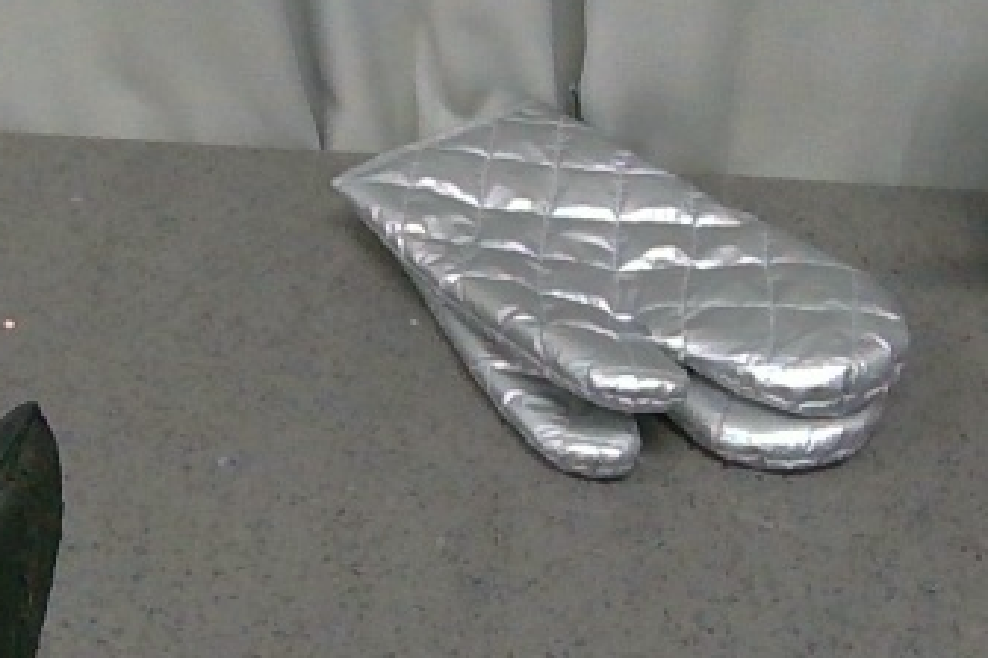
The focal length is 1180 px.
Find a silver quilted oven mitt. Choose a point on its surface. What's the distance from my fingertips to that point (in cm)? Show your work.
Where the fingertips would meet: pixel (546, 429), depth: about 10.2 cm
Silver quilted oven mitt: pixel (594, 287), depth: about 54.4 cm
Ahead = object depth - fingertip depth = 54.4 - 10.2 = 44.2 cm
Right of the fingertips: about 6.7 cm
Down from the fingertips: about 1.5 cm
Straight-line distance = sqrt(ahead^2 + right^2 + down^2) = sqrt(44.2^2 + 6.7^2 + 1.5^2) = 44.7 cm
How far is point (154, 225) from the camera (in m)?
0.63
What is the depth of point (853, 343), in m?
0.49
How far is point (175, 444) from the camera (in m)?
0.49
